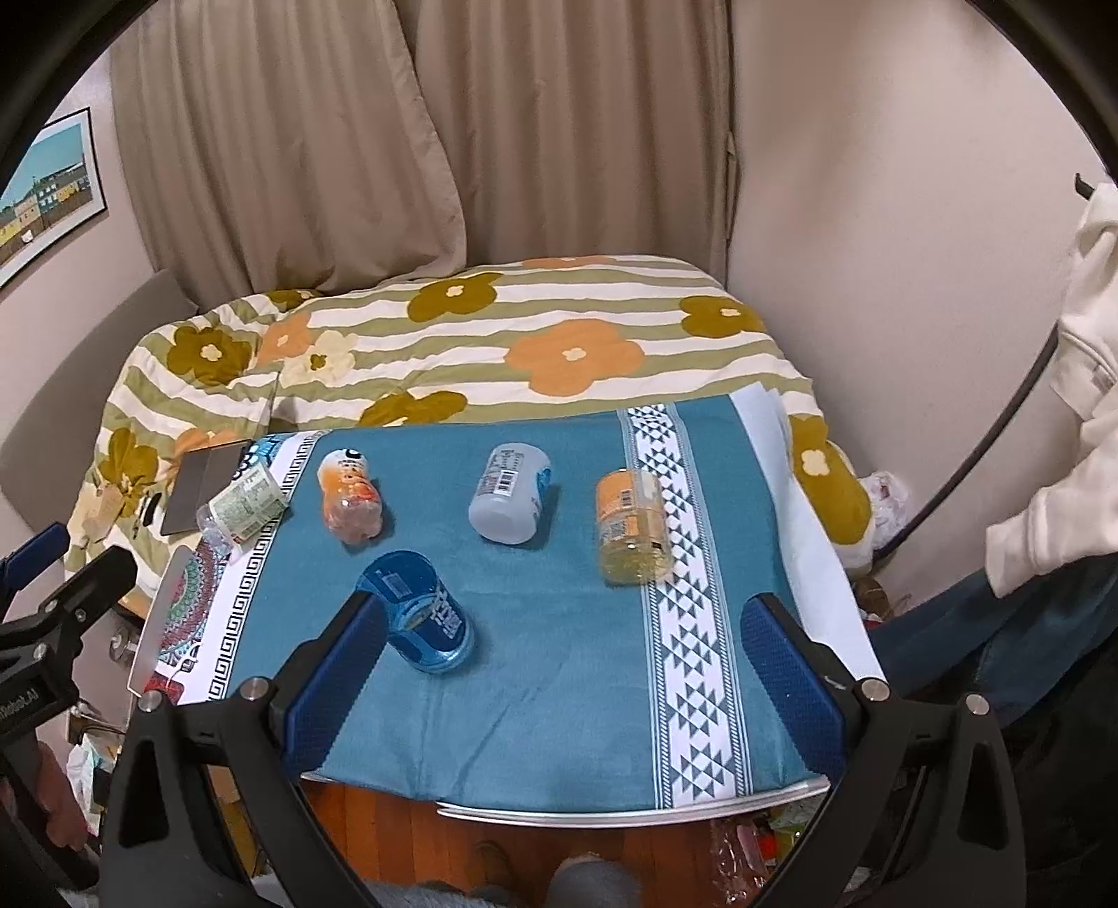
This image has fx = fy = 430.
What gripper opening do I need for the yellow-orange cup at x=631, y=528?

6.0 centimetres

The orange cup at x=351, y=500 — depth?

40.1 centimetres

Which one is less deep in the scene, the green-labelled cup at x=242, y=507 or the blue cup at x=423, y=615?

The blue cup

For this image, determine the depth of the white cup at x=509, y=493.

38.7 centimetres

